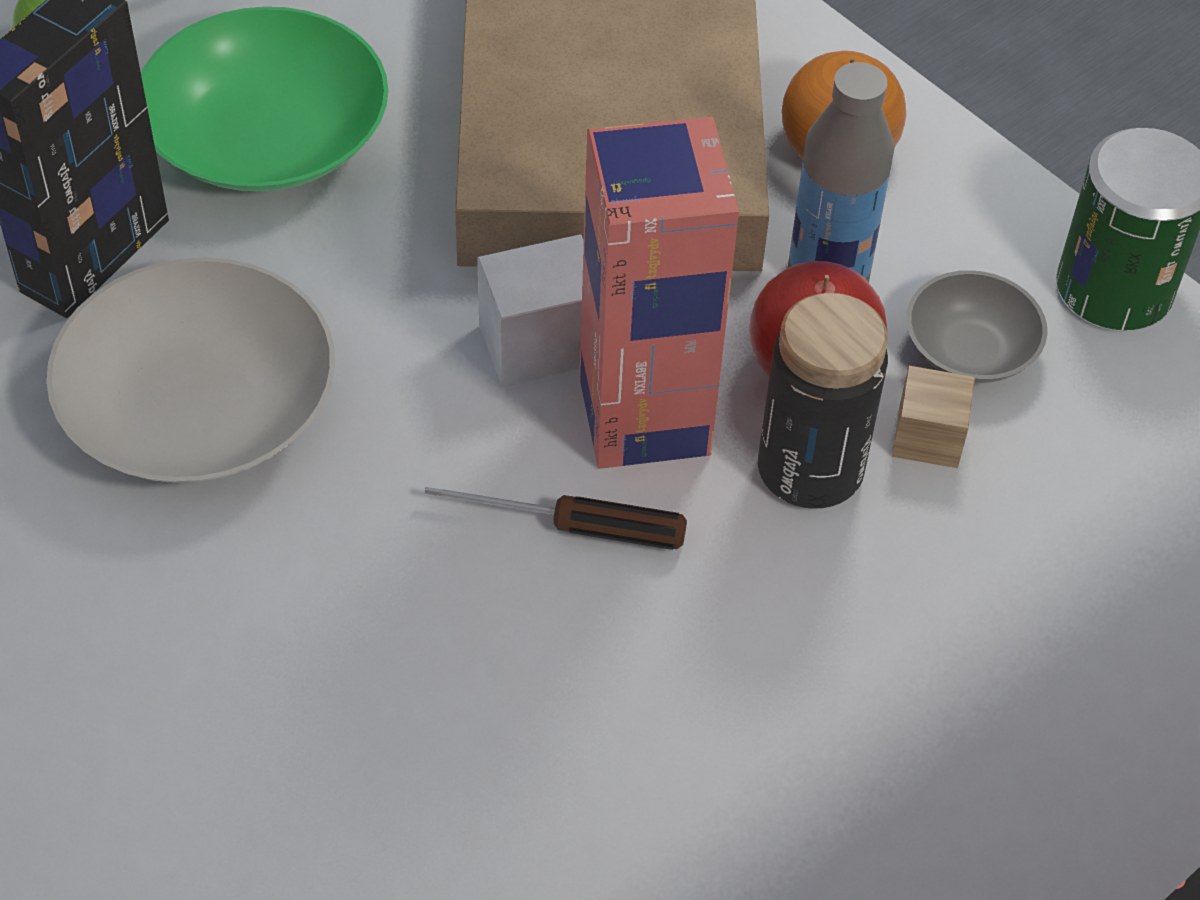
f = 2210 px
1. In this image, is the bowl at (976, 325) over 3 m away from the camera? Return a boolean.
False
2. What's the as-the-crow-flies distance from the bottle at (845, 174) to the box at (74, 151)? Round it.
0.4 m.
3. What distance separates the bottle at (845, 174) from the camera? Round it.
1.3 m.
4. Compute the depth of the box at (74, 151) in camera coordinates. Round it.
1.3 m.
